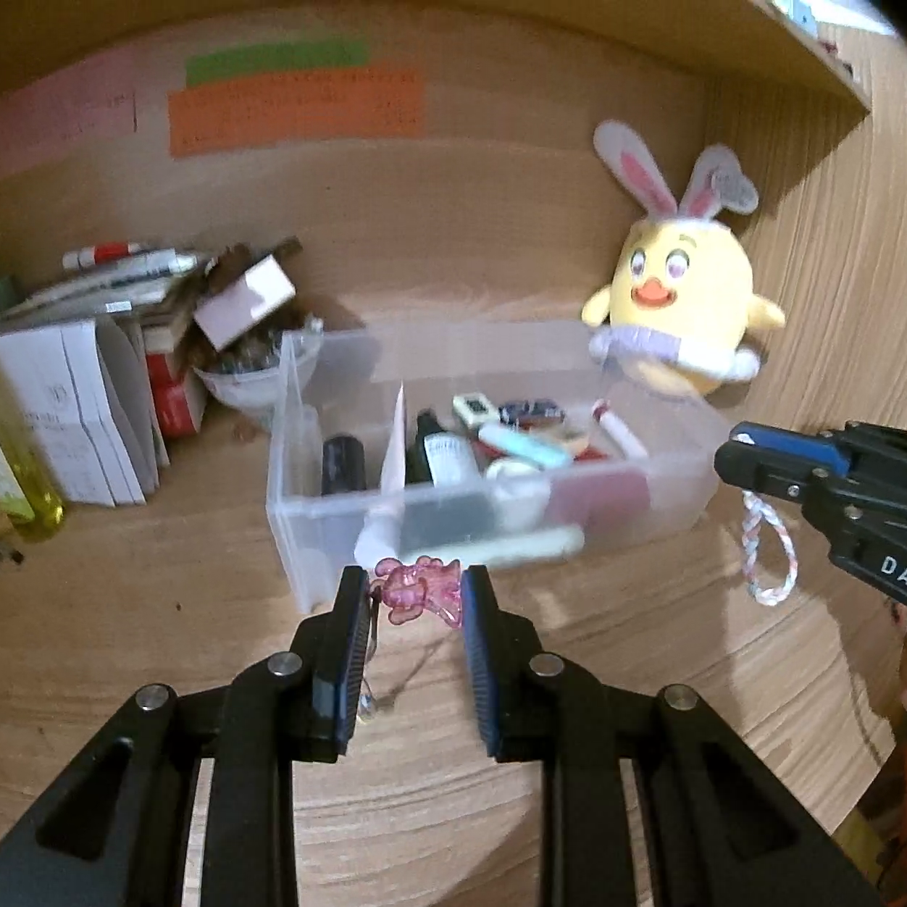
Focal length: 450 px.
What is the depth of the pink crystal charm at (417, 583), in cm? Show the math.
True span ≈ 1.9 cm
Endpoints: (415, 620), (419, 557)
Apparent span = √((419 − 415)² + (620 − 557)²) = 63 px
Distance from the camera = focal length × true span ÷ apparent span = 450 × 1.9 ÷ 63 = 13.6 cm
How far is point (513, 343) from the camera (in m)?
0.317
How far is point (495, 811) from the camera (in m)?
0.140
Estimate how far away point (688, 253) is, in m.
0.299
